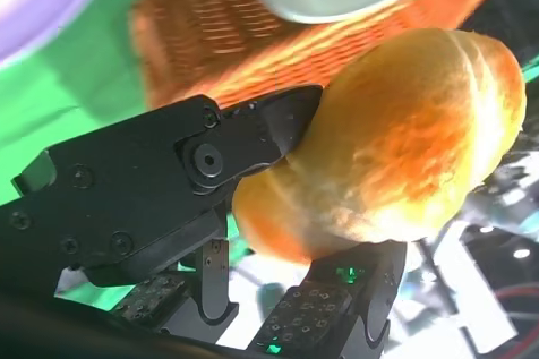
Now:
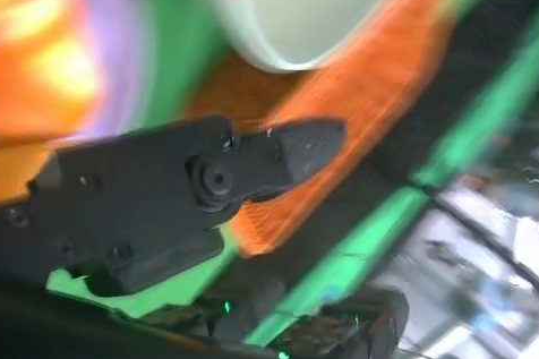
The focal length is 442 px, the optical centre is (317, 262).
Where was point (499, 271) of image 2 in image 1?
[419, 264]
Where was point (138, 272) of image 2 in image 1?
on the gripper
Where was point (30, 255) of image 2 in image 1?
on the gripper
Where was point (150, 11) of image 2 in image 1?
out of view
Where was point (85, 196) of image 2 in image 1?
on the gripper
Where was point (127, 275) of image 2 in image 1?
on the gripper
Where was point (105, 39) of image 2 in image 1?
out of view
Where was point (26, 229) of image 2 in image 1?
on the gripper
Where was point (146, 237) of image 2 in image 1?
on the gripper
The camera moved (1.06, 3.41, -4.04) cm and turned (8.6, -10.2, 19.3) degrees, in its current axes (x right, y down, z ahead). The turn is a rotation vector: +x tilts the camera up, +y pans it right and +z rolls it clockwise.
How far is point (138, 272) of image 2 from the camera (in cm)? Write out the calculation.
Same point in image 1: it moves with the camera, so can't triangulate
Depth by eye ≈ 8.3 cm
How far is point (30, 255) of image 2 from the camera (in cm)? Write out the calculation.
Same point in image 1: it moves with the camera, so can't triangulate
Depth by eye ≈ 6.6 cm
